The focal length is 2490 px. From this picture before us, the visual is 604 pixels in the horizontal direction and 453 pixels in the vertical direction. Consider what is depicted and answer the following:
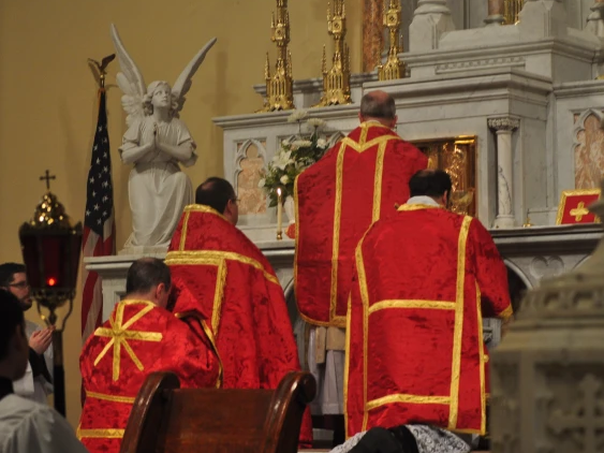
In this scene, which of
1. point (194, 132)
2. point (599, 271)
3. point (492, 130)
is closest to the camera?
point (599, 271)

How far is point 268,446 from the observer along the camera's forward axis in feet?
29.8

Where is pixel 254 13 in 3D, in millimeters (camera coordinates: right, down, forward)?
(-382, -1722, 20173)

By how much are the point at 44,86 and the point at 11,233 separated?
1307 millimetres

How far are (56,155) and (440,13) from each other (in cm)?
526

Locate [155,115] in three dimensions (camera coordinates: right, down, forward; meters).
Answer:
(-1.02, -0.77, 17.33)

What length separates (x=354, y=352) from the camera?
41.2 feet

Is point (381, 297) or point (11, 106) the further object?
point (11, 106)

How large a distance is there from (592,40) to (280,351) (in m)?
4.31

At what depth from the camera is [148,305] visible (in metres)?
11.3

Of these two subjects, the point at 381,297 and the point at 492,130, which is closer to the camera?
the point at 381,297

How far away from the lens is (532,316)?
209 inches

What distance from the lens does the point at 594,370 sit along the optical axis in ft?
16.6

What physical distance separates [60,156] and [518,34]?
236 inches

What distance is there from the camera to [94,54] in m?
21.3

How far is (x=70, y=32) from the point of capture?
70.6ft

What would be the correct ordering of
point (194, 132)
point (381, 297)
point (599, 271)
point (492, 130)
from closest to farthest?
point (599, 271)
point (381, 297)
point (492, 130)
point (194, 132)

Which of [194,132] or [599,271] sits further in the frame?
[194,132]

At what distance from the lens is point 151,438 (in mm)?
9472

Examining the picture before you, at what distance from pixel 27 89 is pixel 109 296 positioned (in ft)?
17.7

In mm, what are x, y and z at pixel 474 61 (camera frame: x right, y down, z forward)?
(1156, -1103, 16677)

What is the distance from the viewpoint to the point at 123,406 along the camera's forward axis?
11.2m

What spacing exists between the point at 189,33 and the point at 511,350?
15572 mm
